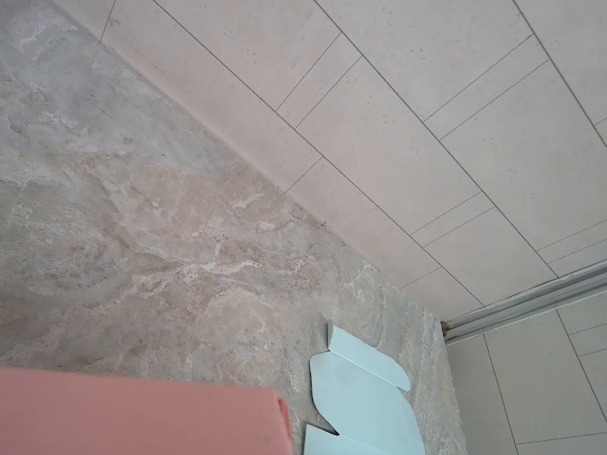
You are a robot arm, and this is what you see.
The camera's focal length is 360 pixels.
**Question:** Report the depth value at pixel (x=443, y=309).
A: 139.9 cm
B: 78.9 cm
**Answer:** B

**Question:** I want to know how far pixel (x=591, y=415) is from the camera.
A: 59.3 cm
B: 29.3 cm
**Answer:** A

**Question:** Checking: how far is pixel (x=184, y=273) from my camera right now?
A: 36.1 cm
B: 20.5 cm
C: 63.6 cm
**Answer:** A

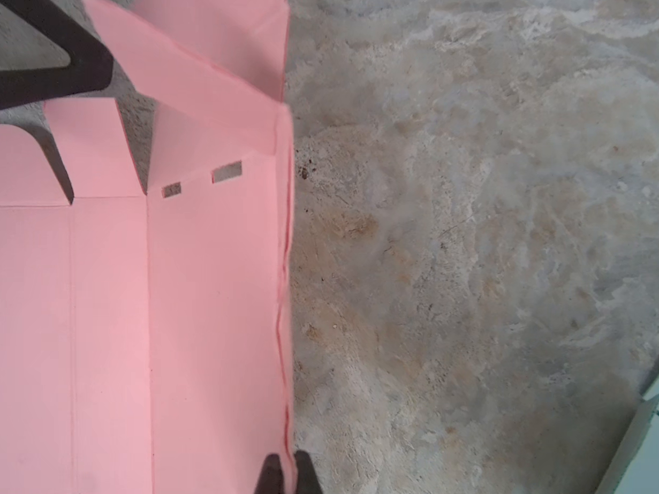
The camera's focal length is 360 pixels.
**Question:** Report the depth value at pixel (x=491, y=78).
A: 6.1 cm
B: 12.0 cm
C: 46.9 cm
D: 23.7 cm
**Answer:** D

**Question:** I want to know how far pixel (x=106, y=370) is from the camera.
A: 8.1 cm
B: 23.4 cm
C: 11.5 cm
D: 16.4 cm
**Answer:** D

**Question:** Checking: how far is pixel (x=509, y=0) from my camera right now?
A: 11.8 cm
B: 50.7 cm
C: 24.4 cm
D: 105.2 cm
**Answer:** C

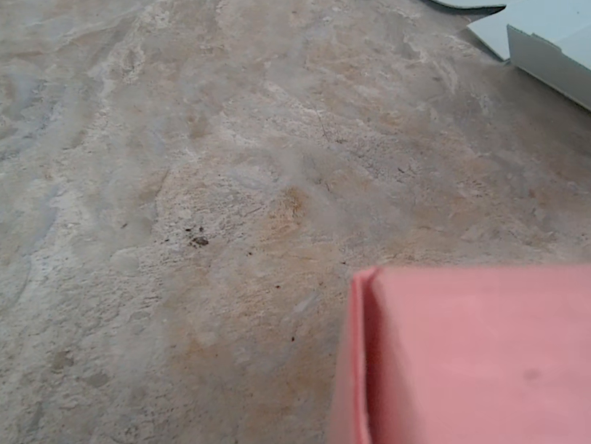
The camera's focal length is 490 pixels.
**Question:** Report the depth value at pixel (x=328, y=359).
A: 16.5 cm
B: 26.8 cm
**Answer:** A

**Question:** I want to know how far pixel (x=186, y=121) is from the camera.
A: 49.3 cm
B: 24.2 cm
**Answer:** B

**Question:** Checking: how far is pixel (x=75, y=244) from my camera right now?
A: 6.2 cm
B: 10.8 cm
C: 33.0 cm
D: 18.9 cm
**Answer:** D

